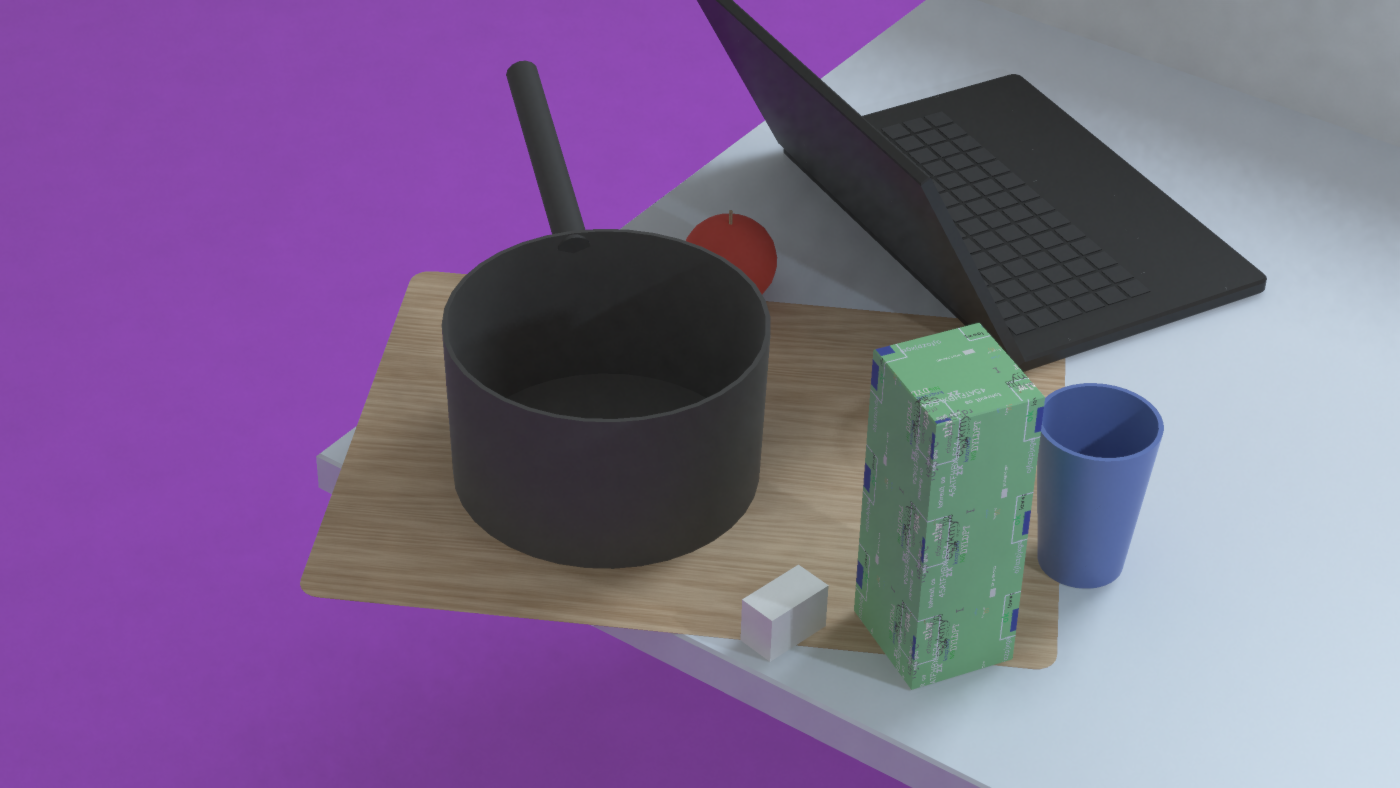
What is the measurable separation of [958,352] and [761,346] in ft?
0.680

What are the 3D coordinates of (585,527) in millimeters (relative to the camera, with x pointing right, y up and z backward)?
(-68, -80, -1618)

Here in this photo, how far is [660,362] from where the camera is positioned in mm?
1775

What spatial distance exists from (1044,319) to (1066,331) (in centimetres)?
1.8

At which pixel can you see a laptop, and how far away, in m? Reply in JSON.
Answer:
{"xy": [1008, 198], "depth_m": 1.949}

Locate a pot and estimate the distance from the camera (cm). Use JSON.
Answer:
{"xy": [602, 360], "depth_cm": 178.2}

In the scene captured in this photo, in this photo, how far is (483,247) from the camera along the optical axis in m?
3.075

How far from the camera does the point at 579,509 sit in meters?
1.610

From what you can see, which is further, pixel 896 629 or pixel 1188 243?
pixel 1188 243

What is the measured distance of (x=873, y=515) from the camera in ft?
5.087

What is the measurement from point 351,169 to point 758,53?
143.9cm

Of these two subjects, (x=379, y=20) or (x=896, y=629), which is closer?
(x=896, y=629)

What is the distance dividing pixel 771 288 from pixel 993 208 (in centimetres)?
18.2

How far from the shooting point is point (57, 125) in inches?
128.38

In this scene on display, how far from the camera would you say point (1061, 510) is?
1.598m

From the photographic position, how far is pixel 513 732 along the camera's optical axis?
8.068 ft

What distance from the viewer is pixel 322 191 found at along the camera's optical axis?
3.159m

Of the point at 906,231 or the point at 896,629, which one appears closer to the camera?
the point at 896,629

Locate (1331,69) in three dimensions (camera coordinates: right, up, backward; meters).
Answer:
(0.476, 0.245, -2.042)
